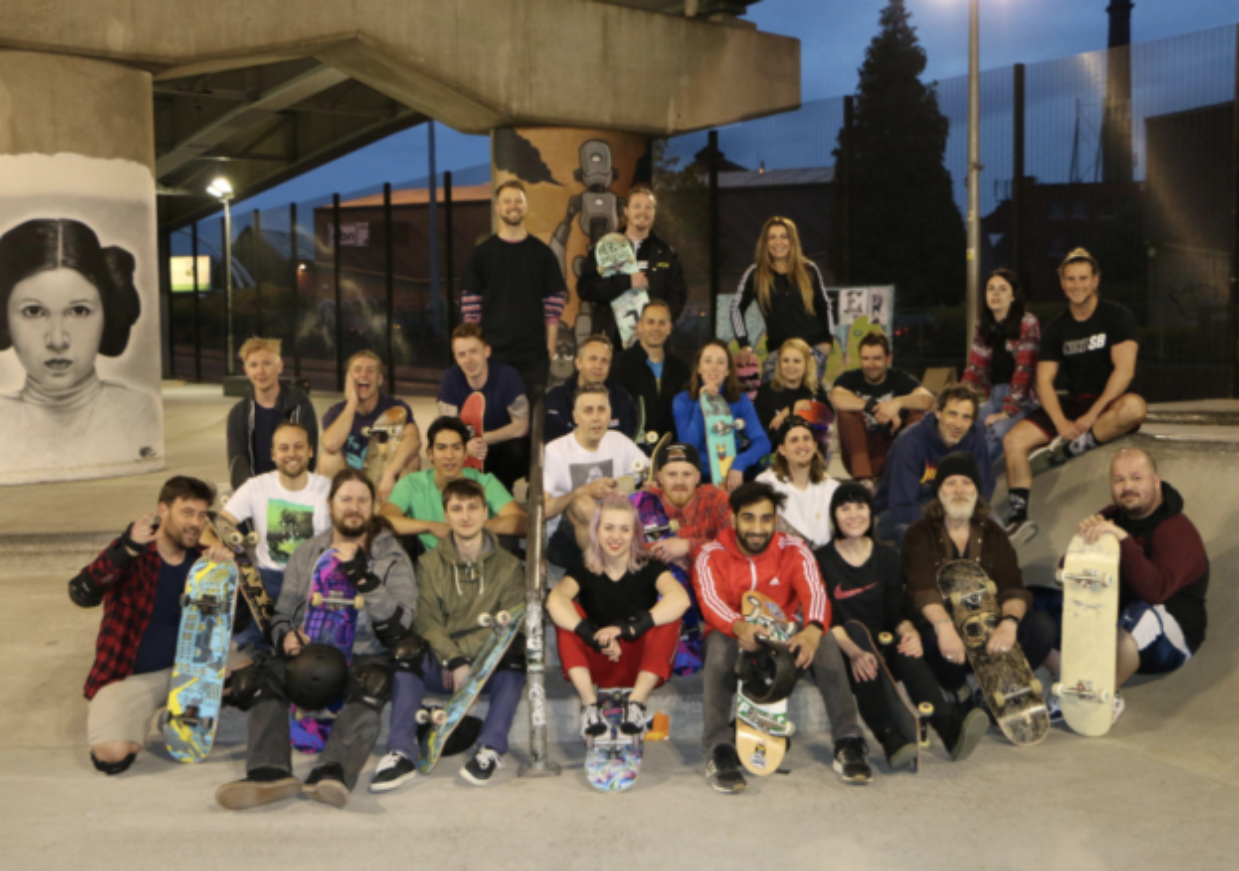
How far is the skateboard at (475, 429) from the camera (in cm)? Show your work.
Endpoints: (472, 392), (475, 469)
Actual size ≈ 39.6 cm
Size in the image = √((475 − 472)² + (469 − 392)²) = 77 px
Focal length ≈ 1110 px
Distance from the camera = focal length × actual size ÷ size in the image = 1110 × 39.6 ÷ 77 = 570.9 cm
